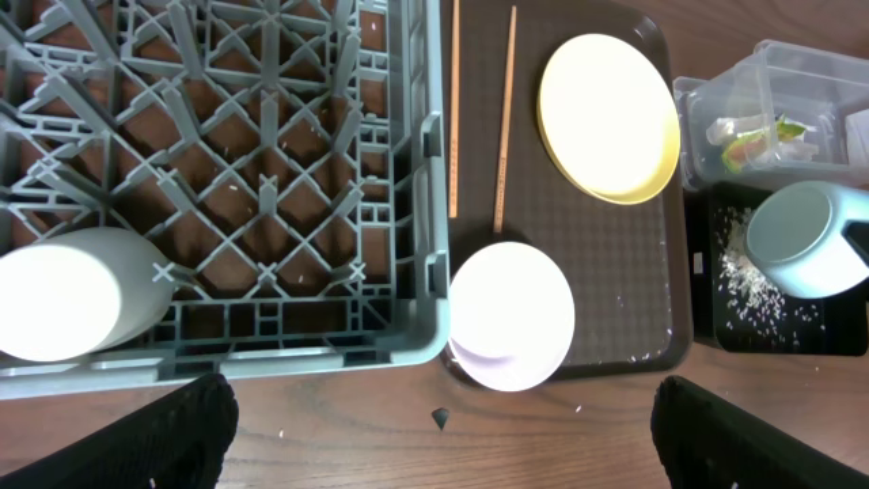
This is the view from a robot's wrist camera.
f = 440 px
how far is the hand from the small white cup at (83,298) at the finger tips
=> The distance separating the small white cup at (83,298) from the fingertips is 21.0 centimetres.
How far are the tips of the gripper jaws from the dark brown serving tray at (617,249)?
=> The distance from the fingertips to the dark brown serving tray at (617,249) is 41.6 centimetres.
